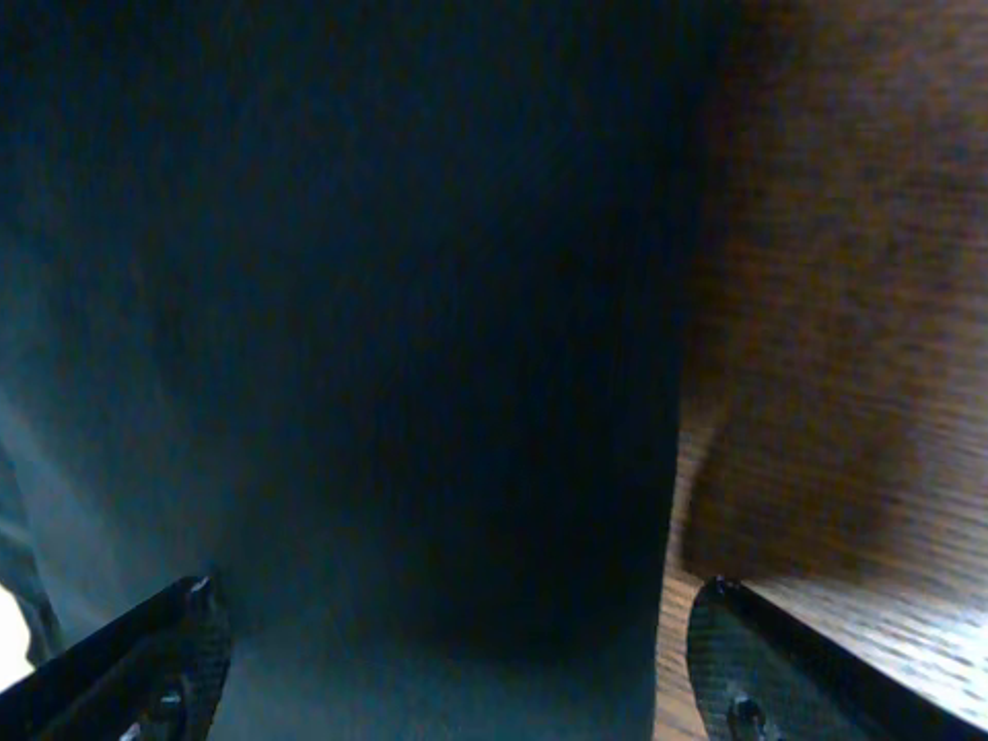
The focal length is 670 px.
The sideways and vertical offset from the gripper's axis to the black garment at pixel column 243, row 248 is 3.6cm left and 4.3cm up.
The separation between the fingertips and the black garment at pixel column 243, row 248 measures 6.7cm.
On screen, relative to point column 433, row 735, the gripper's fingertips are higher.
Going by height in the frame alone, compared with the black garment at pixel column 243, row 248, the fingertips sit lower.
